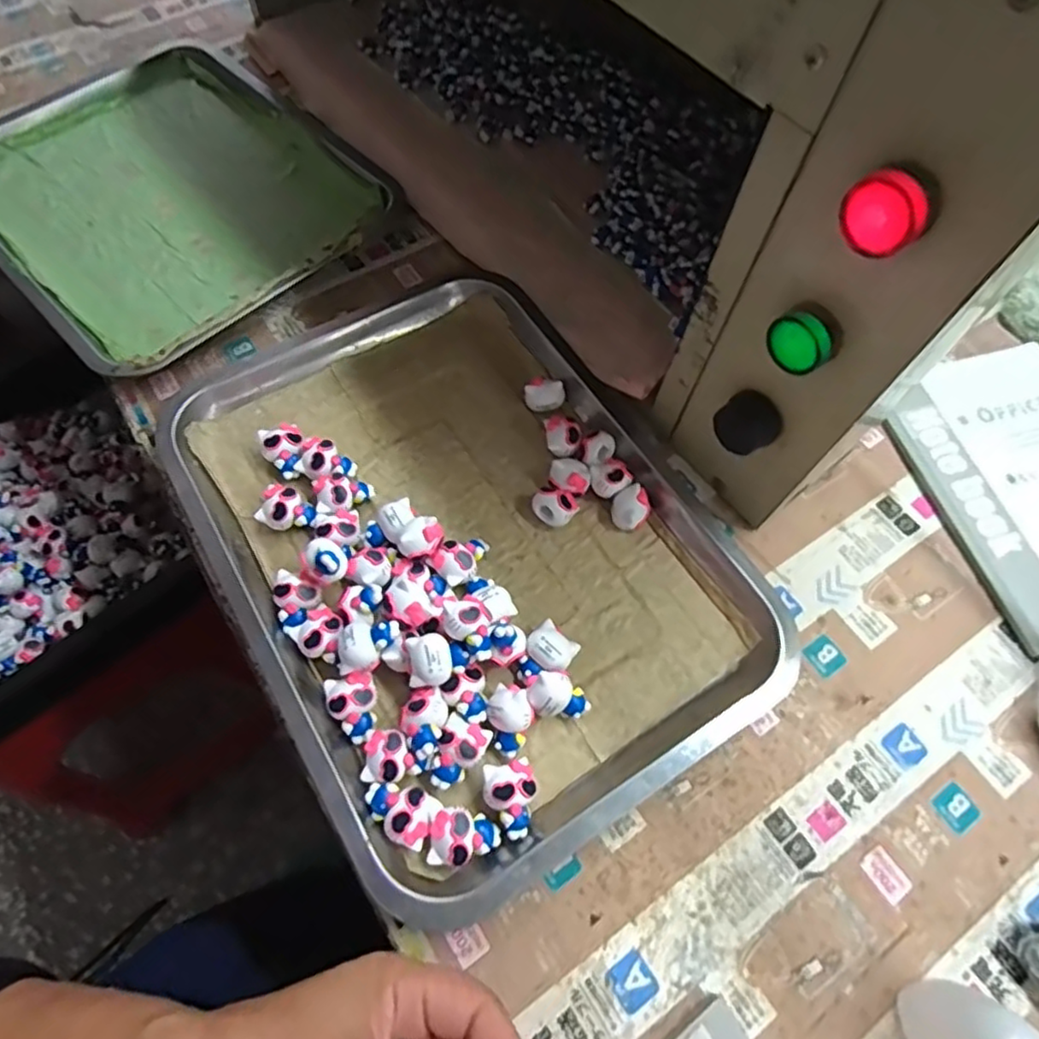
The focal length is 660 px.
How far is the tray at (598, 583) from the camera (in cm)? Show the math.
Edges: (324, 324), (595, 838)
True size ≈ 34.3 cm
Apparent size = √((595 - 324)² + (838 - 324)²) = 581 px
Depth = focal length · true size / apparent size = 660 · 34.3 / 581 = 39.0 cm
